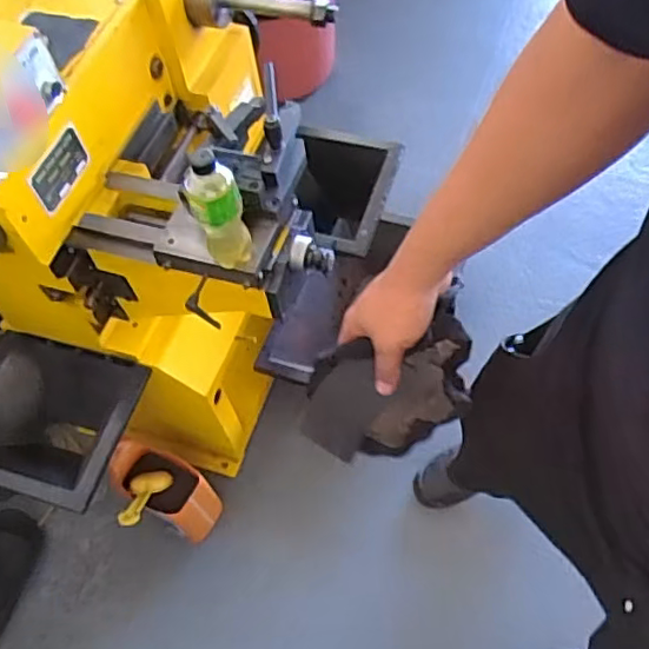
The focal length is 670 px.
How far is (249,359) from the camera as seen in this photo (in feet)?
4.796

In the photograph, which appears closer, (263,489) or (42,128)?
(42,128)

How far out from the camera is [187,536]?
1.347m

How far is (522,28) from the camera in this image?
7.143ft

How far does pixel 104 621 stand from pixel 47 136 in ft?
2.936

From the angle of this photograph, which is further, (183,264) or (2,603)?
(2,603)

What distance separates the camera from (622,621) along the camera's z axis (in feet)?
1.754

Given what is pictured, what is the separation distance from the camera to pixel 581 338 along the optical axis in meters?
0.520

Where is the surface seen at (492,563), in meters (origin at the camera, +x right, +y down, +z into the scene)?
(0.325, 0.463, 1.224)

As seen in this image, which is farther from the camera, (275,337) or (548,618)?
(275,337)

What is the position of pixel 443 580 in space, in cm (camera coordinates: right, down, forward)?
(23.2, 50.0, 123.7)

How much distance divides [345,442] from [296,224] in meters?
0.415

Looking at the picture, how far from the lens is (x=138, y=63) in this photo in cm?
111.8

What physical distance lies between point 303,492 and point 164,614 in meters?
0.360

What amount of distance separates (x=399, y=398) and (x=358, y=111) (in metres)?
1.425

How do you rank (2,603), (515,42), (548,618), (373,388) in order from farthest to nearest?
(515,42) > (2,603) > (548,618) > (373,388)

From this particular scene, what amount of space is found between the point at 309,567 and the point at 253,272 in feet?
2.262

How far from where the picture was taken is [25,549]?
132.8 centimetres

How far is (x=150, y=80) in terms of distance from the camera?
1150 millimetres

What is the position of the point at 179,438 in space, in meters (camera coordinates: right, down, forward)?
(-0.312, 0.257, 1.447)

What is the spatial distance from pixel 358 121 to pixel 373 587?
4.118 ft

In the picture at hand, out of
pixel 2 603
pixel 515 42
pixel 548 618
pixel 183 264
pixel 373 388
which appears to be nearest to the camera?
pixel 373 388

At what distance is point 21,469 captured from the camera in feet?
3.650
